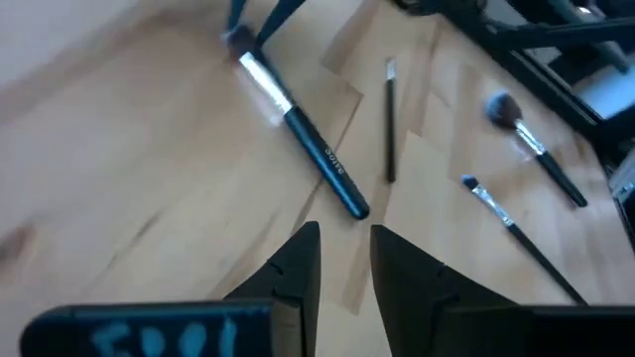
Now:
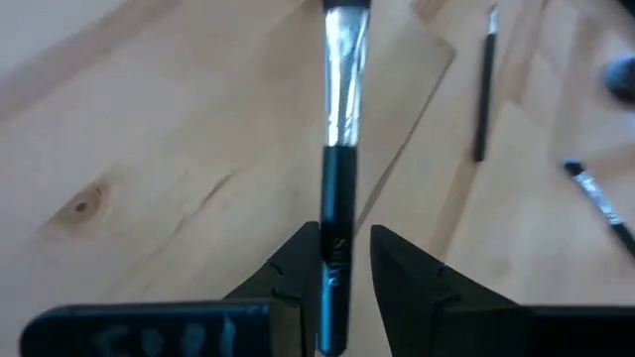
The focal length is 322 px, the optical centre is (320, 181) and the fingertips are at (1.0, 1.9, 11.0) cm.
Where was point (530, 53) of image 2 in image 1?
[424, 93]
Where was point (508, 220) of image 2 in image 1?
[422, 231]
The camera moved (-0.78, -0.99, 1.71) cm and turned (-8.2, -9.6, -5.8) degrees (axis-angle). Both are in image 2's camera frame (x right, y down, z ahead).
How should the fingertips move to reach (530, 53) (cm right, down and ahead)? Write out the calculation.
Same point in image 1: (424, 93)
Lens distortion: small
With the camera's turn undone = (424, 93) rotated by (8.2, 9.6, 5.8) degrees = (507, 48)
Shift in x = 507 - 530 = -23 px
Pixels from centre = 507 - 320 = 187 px
Depth = (focal length × move right - pixels from centre × move ahead) / shift = (322 × (-0.78) - 187 × 1.71) / (-23) = (-251.16 - 319.77) / (-23) = -570.93 / (-23) = 24.8 cm
Right of the camera ≈ 16.4 cm
Down from the camera ≈ -10.0 cm
Offset = (right, down, depth) - fingertips = (16.4, -10.0, 24.8) - (1.0, 1.9, 11.0) = (15.4, -11.9, 13.8) cm
If I closed now, would that point be between the fingertips? no
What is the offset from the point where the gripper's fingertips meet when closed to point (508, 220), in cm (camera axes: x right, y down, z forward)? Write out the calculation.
Same point in image 1: (422, 231)
Lens distortion: small, but the shift is too small to rely on once the turn is undone
Depth ≈ 17.3 cm
Right of the camera = (x - centre x) × depth / focal length = (508 - 320) × 17.3 / 322 = 10.1 cm
Down from the camera = (y - centre y) × depth / focal length = (220 - 181) × 17.3 / 322 = 2.1 cm
Offset = (right, down, depth) - fingertips = (10.1, 2.1, 17.3) - (1.0, 1.9, 11.0) = (9.1, 0.2, 6.3) cm
If I closed now, would that point be between the fingertips? no
